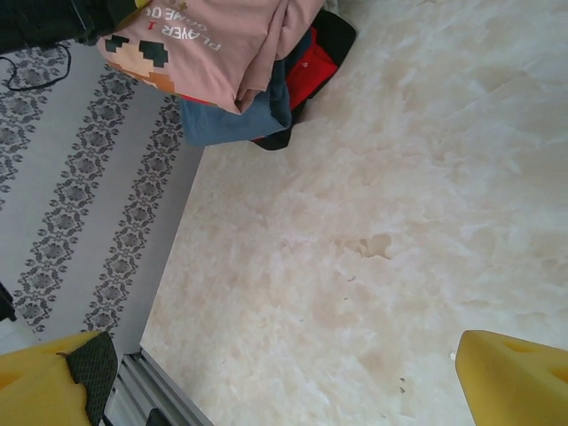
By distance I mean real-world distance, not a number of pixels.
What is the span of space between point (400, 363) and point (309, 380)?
0.369 feet

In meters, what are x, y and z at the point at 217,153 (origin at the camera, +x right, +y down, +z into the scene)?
(-0.139, -0.131, 0.731)

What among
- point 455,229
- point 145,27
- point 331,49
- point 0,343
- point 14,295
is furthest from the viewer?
point 14,295

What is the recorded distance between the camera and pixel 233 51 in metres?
0.408

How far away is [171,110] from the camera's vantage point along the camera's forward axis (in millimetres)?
806

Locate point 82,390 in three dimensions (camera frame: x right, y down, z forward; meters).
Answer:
(-0.047, 0.040, 0.081)

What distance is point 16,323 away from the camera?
0.368 meters

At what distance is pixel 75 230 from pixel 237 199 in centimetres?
35.0

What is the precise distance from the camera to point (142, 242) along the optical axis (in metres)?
0.779

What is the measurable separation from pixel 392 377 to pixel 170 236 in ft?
2.075

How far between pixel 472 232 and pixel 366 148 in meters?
0.170

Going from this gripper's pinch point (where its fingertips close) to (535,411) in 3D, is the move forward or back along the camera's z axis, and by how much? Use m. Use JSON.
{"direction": "back", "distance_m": 0.027}

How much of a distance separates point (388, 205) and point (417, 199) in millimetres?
33

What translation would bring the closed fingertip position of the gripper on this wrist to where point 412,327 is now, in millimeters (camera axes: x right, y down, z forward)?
(114, 64, 219)

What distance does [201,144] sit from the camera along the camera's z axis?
0.598 meters

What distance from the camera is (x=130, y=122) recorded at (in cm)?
75.0

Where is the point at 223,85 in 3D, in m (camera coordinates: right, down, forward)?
(-0.071, -0.152, 0.404)

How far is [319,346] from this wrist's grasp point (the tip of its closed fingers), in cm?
31.0

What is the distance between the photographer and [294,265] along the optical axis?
45.2cm

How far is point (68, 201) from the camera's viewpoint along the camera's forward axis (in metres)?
0.684

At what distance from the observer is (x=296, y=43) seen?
0.440m

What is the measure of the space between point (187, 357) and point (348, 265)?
344 mm

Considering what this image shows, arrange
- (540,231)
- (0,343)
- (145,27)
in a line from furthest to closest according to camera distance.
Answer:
(145,27) > (0,343) > (540,231)

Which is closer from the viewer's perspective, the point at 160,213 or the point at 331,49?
the point at 331,49

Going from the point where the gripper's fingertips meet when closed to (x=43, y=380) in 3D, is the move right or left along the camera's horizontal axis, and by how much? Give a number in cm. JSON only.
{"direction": "left", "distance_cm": 4.8}

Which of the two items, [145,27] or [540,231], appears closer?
[540,231]

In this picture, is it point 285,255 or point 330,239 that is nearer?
point 330,239
